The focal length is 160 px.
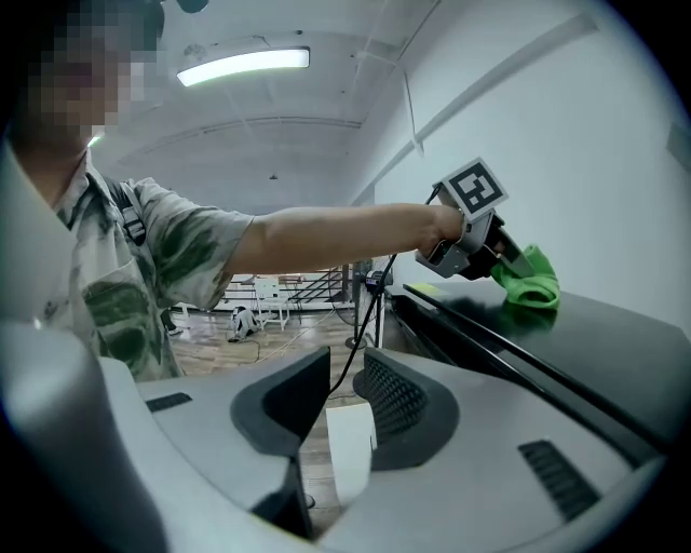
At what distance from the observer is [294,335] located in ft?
7.38

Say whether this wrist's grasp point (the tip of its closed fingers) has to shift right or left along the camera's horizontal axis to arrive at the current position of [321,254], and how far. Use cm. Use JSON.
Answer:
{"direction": "left", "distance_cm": 3.2}

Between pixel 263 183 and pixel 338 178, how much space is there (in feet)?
5.72

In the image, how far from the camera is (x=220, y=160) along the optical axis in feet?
8.41

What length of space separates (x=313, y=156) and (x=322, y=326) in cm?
343.8

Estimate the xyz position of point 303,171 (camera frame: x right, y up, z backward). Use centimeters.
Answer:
(-101.4, 225.3, -324.3)

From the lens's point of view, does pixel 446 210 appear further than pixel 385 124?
No

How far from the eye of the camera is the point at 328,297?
3.40 m

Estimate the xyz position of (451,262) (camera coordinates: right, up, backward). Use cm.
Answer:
(14.4, 1.2, -20.7)

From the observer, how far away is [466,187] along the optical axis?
16.2cm

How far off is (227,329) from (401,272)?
2718 millimetres

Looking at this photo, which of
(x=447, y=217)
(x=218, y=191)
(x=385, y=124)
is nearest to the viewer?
(x=447, y=217)

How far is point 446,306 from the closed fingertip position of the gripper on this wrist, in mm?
133

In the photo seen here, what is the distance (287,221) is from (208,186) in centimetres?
470.2

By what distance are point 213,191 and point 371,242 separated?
4788 mm

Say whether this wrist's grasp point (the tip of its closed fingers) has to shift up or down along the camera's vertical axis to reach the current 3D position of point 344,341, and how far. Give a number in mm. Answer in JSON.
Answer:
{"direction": "down", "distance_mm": 919}

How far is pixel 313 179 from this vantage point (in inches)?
135.20

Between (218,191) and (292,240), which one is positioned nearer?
(292,240)

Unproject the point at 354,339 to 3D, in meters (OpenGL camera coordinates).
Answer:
(0.075, -0.932, -2.133)

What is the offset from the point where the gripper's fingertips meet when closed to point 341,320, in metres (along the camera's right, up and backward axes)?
(-0.126, -0.809, -2.715)

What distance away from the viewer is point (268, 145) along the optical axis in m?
2.55

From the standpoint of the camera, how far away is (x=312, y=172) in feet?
10.85

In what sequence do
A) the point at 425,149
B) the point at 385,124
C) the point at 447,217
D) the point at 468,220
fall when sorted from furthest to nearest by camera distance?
the point at 385,124 > the point at 425,149 > the point at 447,217 > the point at 468,220

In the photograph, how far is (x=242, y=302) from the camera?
285.8cm

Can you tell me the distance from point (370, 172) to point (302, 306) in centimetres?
258.3

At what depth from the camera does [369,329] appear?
2.19 metres
